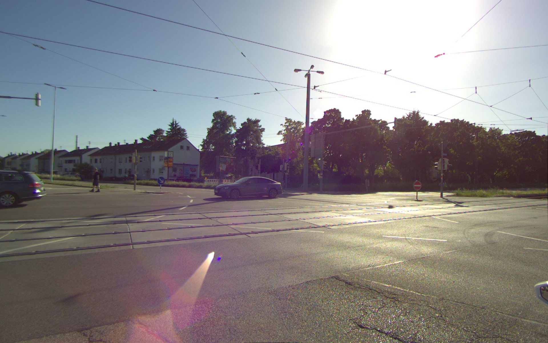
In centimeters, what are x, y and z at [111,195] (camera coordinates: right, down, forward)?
(-957, 122, 1638)

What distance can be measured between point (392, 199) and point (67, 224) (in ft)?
52.6

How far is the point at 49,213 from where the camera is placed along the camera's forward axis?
9493 mm

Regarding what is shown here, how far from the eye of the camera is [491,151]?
5910 cm

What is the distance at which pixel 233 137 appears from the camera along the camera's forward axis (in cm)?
7096

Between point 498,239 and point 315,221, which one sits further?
point 315,221

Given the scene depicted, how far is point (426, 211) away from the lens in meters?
11.4

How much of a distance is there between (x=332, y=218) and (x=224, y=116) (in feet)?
236

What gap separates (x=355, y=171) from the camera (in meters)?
59.5

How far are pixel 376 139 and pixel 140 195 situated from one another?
1347 inches

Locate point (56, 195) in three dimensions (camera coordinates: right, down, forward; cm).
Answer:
(-997, 94, 1276)

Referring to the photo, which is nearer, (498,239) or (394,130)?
(498,239)

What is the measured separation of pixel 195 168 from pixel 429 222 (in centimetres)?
6308

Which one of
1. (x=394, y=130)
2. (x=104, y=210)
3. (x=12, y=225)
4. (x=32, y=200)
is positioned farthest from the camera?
(x=394, y=130)

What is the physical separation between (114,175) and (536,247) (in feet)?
255

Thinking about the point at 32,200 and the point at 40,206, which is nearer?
the point at 40,206

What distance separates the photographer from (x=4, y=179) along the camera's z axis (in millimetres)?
11613

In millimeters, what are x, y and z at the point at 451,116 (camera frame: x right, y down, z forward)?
(32486, -10077, 52015)

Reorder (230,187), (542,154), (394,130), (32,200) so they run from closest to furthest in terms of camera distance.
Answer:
1. (32,200)
2. (230,187)
3. (394,130)
4. (542,154)

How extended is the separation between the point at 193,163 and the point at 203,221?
60633 millimetres

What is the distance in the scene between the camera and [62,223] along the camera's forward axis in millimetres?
7897

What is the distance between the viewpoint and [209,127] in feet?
257

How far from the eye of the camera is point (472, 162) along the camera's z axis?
59.8 m
